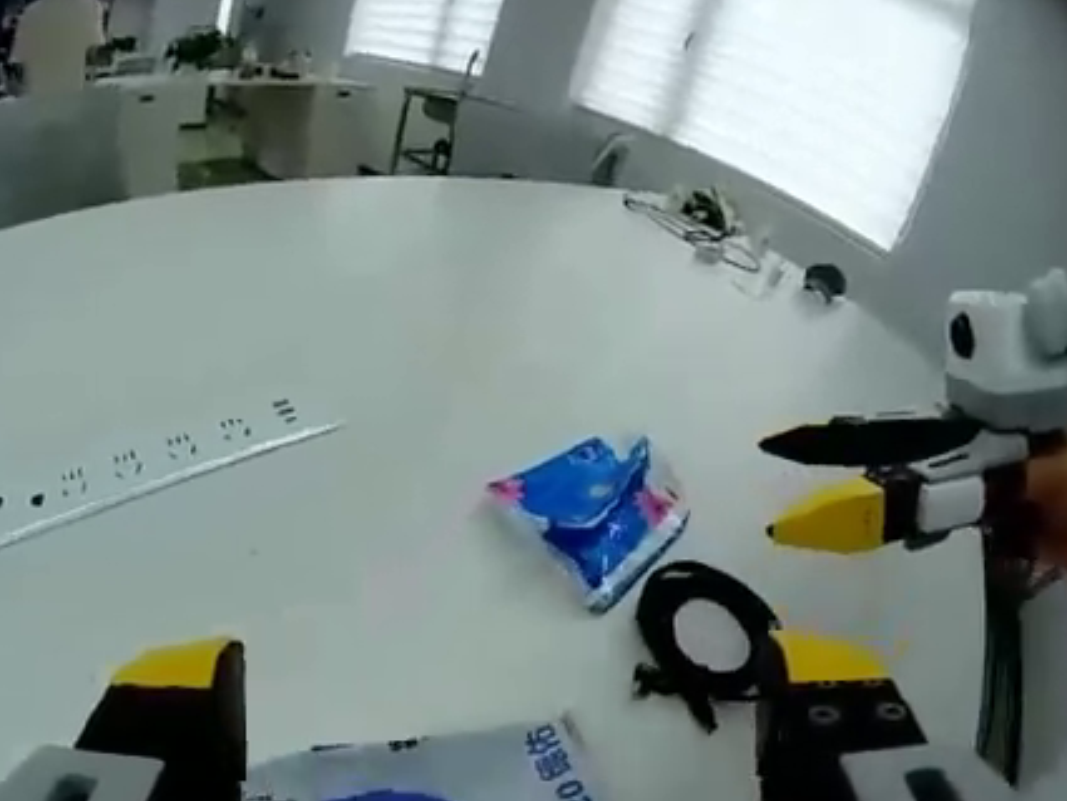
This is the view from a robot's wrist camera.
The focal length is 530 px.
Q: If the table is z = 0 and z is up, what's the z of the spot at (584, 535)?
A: 2.0 centimetres
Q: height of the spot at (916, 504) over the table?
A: 18.7 centimetres
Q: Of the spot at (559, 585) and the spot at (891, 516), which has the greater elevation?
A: The spot at (891, 516)
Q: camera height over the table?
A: 25.9 centimetres
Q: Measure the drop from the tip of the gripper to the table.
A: 14.6 centimetres
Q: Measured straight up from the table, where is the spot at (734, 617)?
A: 0.0 centimetres
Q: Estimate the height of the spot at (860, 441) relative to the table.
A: 15.4 centimetres
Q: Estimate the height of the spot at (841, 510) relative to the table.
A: 16.9 centimetres
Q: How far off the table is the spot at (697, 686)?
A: 1.5 centimetres
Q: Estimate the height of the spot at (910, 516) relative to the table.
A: 18.1 centimetres
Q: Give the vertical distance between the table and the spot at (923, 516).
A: 18.5 centimetres
